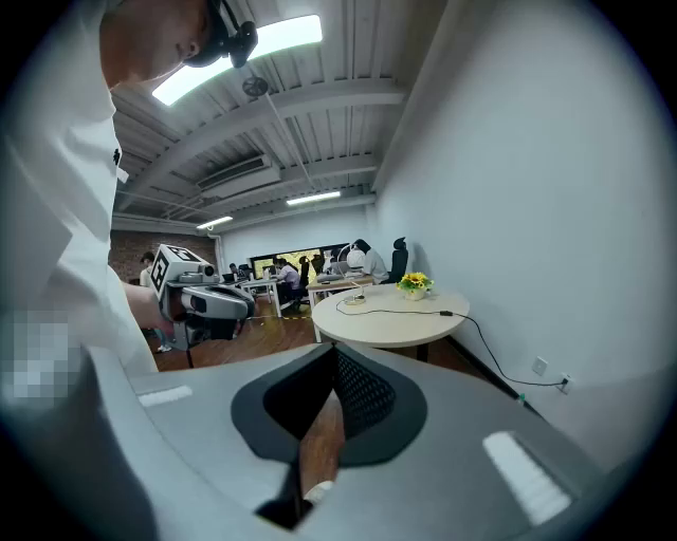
Query: Is the point at (x=386, y=277) nearer the camera than the point at (x=472, y=235), or is it the reverse? Reply in plain English.
Result: Of the point at (x=386, y=277) and the point at (x=472, y=235), the shallower in depth is the point at (x=472, y=235).
Query: Which is at a greater distance from the camera, the point at (x=432, y=327) or the point at (x=427, y=200)? Reply in plain English.
Result: Between the point at (x=432, y=327) and the point at (x=427, y=200), the one lying at greater depth is the point at (x=427, y=200).
Query: Next, the distance between the point at (x=213, y=333) and the point at (x=386, y=277). Reply in plain English.
Result: The point at (x=213, y=333) and the point at (x=386, y=277) are 2.073 m apart.
Query: In three-dimensional space, how far apart are the point at (x=432, y=327) and the lamp @ (x=351, y=297)? Reply in plain English.
Result: The point at (x=432, y=327) and the lamp @ (x=351, y=297) are 0.641 m apart.
Query: Depth check: which is nearer the camera, the point at (x=471, y=212) or the point at (x=237, y=154)? Reply in plain English.
Result: Looking at the point at (x=471, y=212) and the point at (x=237, y=154), the camera sits closer to the point at (x=471, y=212).
Query: Is it the case that the lamp @ (x=351, y=297) is closer to the camera than the point at (x=213, y=333)?
Result: no
Query: how far is it the point at (x=471, y=212) to the point at (x=237, y=154)
Reply in plain English.
Result: Measured in 3D, the distance from the point at (x=471, y=212) to the point at (x=237, y=154) is 3.291 m.
